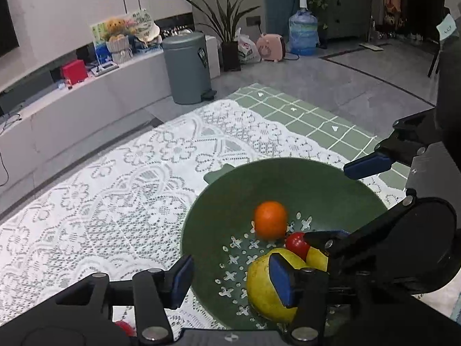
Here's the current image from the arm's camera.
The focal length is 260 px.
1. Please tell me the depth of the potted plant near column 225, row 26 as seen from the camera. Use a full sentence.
Looking through the camera, the potted plant near column 225, row 26 is about 1536mm away.
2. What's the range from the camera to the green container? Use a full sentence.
The depth of the green container is 280mm.
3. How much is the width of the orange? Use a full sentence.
The true width of the orange is 36mm.
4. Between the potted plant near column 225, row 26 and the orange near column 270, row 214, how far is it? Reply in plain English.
Straight-line distance, the orange near column 270, row 214 to the potted plant near column 225, row 26: 1790mm.
